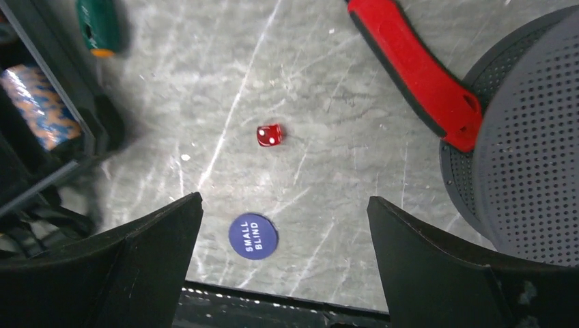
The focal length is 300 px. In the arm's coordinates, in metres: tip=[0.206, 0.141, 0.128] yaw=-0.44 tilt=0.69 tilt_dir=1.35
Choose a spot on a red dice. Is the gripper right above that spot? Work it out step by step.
Red dice: pixel (270, 133)
Where the gripper would land: (312, 157)
Error right in the image ≈ -0.033 m
Error up in the image ≈ 0.022 m
Image right, in the arm's axes = (cos(yaw), sin(yaw)) = (cos(-0.44), sin(-0.44)) = (0.905, -0.426)
Image up, in the arm's axes = (-sin(yaw), cos(yaw)) = (0.426, 0.905)
Move = error right · image right + error up · image up = -0.033 · (0.905, -0.426) + 0.022 · (0.426, 0.905) = (-0.020, 0.034) m
New position = tip + move = (0.206, 0.141) + (-0.020, 0.034) = (0.186, 0.175) m
Length of the move = √((-0.020)² + 0.034²) = 0.039 m
Lined up (within 0.02 m)? 0.039 ≥ 0.02, so no
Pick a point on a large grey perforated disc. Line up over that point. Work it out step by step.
Large grey perforated disc: pixel (525, 158)
Where the gripper would land: (312, 157)
Error right in the image ≈ 0.135 m
Error up in the image ≈ 0.015 m
Image right, in the arm's axes = (cos(yaw), sin(yaw)) = (cos(-0.44), sin(-0.44)) = (0.905, -0.426)
Image up, in the arm's axes = (-sin(yaw), cos(yaw)) = (0.426, 0.905)
Move = error right · image right + error up · image up = 0.135 · (0.905, -0.426) + 0.015 · (0.426, 0.905) = (0.129, -0.044) m
New position = tip + move = (0.206, 0.141) + (0.129, -0.044) = (0.335, 0.097) m
Length of the move = √(0.129² + (-0.044)²) = 0.136 m
Already lined up (within 0.02 m)? 0.136 ≥ 0.02, so no
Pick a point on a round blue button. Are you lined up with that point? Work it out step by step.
Round blue button: pixel (254, 238)
Where the gripper would land: (312, 157)
Error right in the image ≈ -0.056 m
Error up in the image ≈ -0.081 m
Image right, in the arm's axes = (cos(yaw), sin(yaw)) = (cos(-0.44), sin(-0.44)) = (0.905, -0.426)
Image up, in the arm's axes = (-sin(yaw), cos(yaw)) = (0.426, 0.905)
Move = error right · image right + error up · image up = -0.056 · (0.905, -0.426) + (-0.081) · (0.426, 0.905) = (-0.085, -0.049) m
New position = tip + move = (0.206, 0.141) + (-0.085, -0.049) = (0.121, 0.092) m
Length of the move = √((-0.085)² + (-0.049)²) = 0.098 m
Lined up (within 0.02 m)? 0.098 ≥ 0.02, so no
